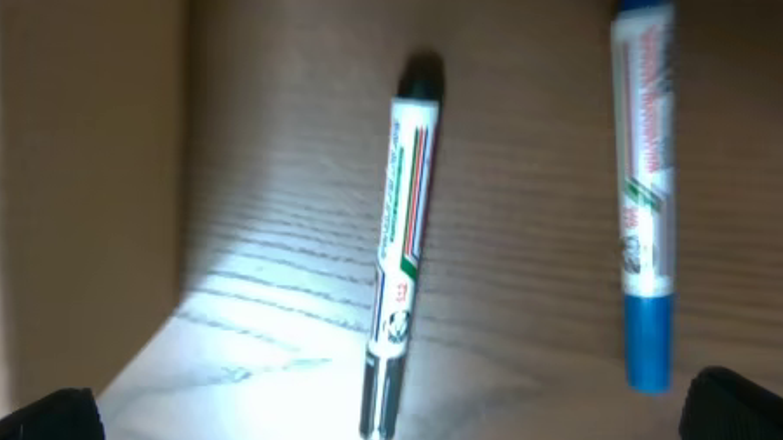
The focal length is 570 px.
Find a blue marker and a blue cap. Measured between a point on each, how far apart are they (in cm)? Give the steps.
Blue marker: pixel (642, 23), depth ≈ 16.9 cm
Blue cap: pixel (646, 310), depth ≈ 19.5 cm
Gap in the image plane ≈ 9.1 cm
Depth gap = 19.5 − 16.9 = 2.6 cm
Distance = √(gap in the image plane² + depth gap²) = √(9.1² + 2.6²) = 9.5 cm
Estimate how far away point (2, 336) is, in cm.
12.5
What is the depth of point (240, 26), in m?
0.193
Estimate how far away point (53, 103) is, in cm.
13.0
